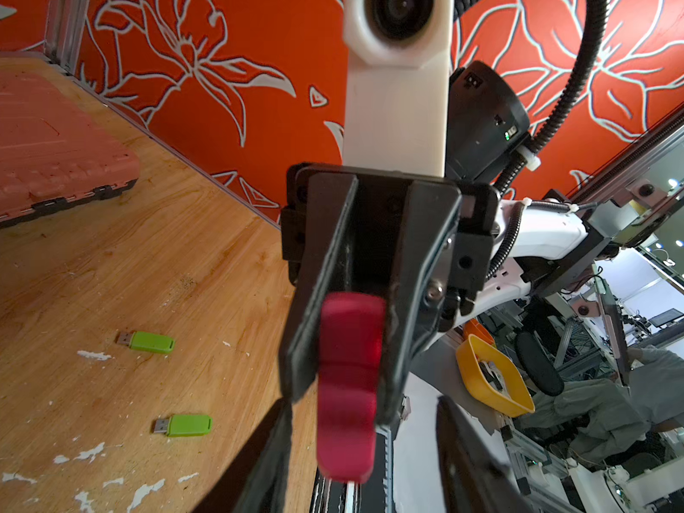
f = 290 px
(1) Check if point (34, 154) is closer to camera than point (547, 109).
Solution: yes
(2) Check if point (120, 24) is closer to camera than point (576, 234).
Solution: no
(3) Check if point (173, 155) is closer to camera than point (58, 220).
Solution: no
